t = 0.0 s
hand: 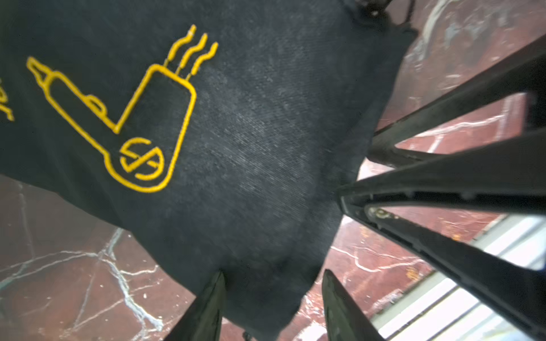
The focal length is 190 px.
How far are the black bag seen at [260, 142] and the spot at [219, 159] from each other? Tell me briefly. 21 millimetres
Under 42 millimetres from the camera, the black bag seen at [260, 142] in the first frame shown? no
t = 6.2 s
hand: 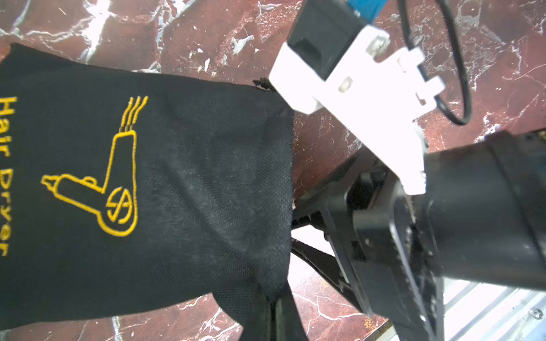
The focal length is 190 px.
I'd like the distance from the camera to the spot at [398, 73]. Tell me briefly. 85 millimetres, roughly.
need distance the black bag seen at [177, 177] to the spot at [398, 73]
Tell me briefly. Approximately 139 millimetres.
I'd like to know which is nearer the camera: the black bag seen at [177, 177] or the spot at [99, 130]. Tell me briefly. The black bag seen at [177, 177], it seems.
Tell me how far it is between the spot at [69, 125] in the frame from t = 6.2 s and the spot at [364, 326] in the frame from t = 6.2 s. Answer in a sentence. I get 328 millimetres.
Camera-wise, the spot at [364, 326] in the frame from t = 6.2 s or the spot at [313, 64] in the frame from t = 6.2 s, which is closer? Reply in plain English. Going with the spot at [313, 64] in the frame from t = 6.2 s.
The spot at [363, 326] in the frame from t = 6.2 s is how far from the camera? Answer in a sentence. Its depth is about 201 millimetres.
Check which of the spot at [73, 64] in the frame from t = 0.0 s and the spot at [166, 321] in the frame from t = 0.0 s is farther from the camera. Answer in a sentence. The spot at [166, 321] in the frame from t = 0.0 s is deeper.
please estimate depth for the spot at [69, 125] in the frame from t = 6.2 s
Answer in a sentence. I'd estimate 156 millimetres.
